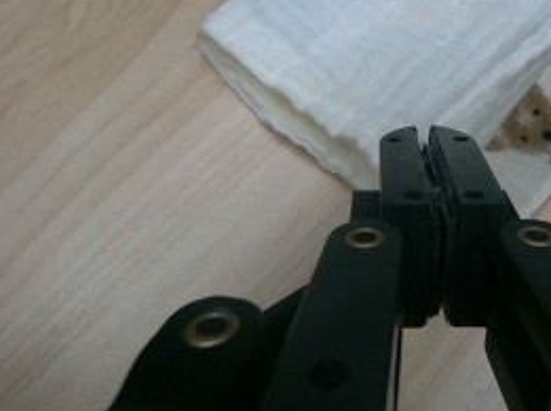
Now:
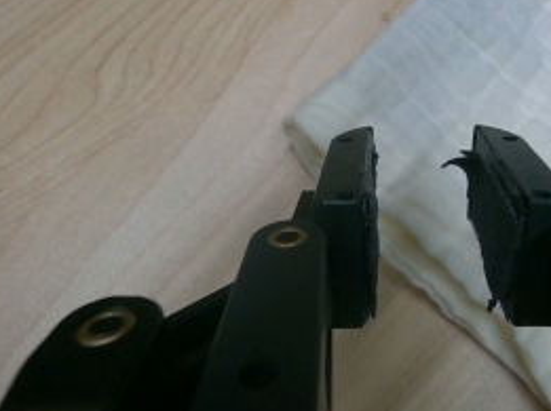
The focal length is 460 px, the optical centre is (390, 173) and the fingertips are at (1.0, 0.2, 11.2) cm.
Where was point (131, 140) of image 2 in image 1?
[93, 54]
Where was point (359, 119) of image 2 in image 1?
[249, 23]
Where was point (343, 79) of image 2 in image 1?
out of view
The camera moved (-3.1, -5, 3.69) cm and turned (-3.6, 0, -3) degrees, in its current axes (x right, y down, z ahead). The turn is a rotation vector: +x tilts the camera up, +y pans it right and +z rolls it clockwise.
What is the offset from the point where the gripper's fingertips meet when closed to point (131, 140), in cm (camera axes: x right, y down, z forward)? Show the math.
Same point in image 1: (93, 54)
Lens distortion: small
With the camera's turn undone = (93, 54) rotated by (3.6, 0, 3) degrees = (95, 7)
Disparity in y = 7 - 140 = -133 px
Pixels from centre = 7 - 173 = -166 px
Depth = (focal length · move down - pixels from centre · move ahead) / disparity = (460 · (-5) - (-166) · 3.69) / (-133) = (-2300 - (-612.54)) / (-133) = -1687.46 / (-133) = 12.7 cm
Right of the camera = (x - centre x) · depth / focal length = (131 - 390) · 12.7 / 460 = -7.2 cm
Down from the camera = (y - centre y) · depth / focal length = (140 - 173) · 12.7 / 460 = -0.9 cm
Offset = (right, down, depth) - fingertips = (-7.2, -0.9, 12.7) - (1.0, 0.2, 11.2) = (-8.2, -1.1, 1.5) cm
Would the fingertips close on that exact spot? no
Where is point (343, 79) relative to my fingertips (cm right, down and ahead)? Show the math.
Same point in image 1: out of view, so can't triangulate
Depth by eye ≈ 14.9 cm
Right of the camera = (x - centre x) · depth / focal length = (343 - 390) · 14.9 / 460 = -1.5 cm
Down from the camera = (y - centre y) · depth / focal length = (79 - 173) · 14.9 / 460 = -3.0 cm
Offset = (right, down, depth) - fingertips = (-1.5, -3.0, 14.9) - (1.0, 0.2, 11.2) = (-2.5, -3.2, 3.7) cm
Would the fingertips close on that exact spot? no
